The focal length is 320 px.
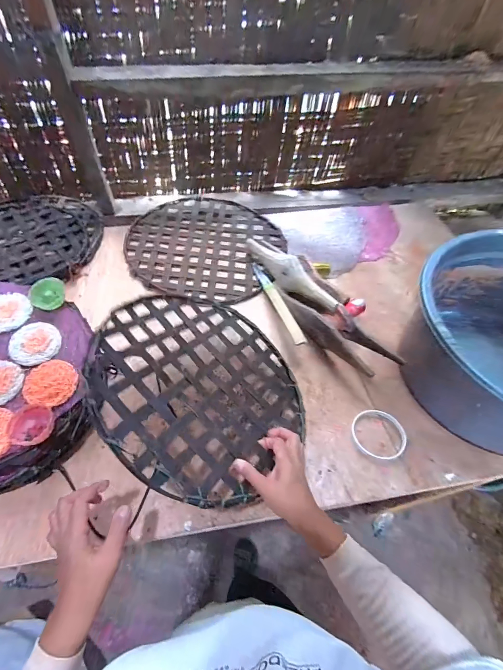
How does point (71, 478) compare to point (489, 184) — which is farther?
point (489, 184)

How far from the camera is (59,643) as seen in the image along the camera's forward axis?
25.5 cm

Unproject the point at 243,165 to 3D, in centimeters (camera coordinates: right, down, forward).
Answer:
(-3.4, -47.4, 100.0)

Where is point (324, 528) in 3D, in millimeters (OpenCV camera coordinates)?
(86, 236, 363)

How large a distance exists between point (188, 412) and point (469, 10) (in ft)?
3.607

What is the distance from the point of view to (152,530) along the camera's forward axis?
1.356ft

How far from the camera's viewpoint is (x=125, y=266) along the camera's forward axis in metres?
0.740

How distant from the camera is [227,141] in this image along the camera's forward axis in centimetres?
95.0

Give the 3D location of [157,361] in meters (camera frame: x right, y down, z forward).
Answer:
(-0.142, 0.045, 0.457)

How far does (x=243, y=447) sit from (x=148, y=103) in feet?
2.896

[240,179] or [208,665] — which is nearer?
[208,665]

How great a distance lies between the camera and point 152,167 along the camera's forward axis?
0.952 m

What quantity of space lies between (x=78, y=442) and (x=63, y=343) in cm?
16.7

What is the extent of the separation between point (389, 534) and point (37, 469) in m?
1.449

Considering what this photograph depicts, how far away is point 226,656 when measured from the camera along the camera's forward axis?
229 mm

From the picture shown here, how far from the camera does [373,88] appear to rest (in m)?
0.918

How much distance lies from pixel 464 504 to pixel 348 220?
1.279 metres

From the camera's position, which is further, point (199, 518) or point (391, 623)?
point (199, 518)

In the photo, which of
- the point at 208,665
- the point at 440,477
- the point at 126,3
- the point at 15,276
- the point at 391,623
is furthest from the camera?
the point at 126,3

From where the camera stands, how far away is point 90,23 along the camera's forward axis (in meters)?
0.753

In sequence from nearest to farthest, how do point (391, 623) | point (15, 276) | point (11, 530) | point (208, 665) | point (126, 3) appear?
point (208, 665), point (391, 623), point (11, 530), point (15, 276), point (126, 3)

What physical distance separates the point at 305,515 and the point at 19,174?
107.9cm

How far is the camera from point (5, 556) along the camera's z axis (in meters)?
0.363
